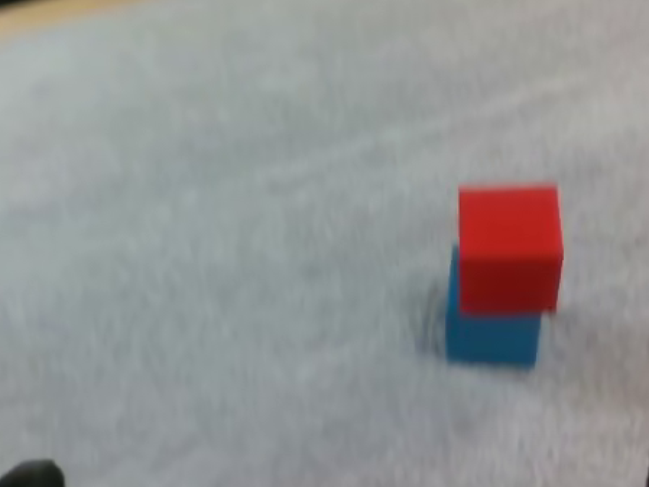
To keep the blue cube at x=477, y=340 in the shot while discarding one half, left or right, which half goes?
Left

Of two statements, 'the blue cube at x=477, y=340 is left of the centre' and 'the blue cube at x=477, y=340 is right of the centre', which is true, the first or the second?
The second

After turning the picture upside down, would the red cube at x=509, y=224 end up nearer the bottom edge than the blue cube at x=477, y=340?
Yes

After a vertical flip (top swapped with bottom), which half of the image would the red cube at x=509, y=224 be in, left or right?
Right

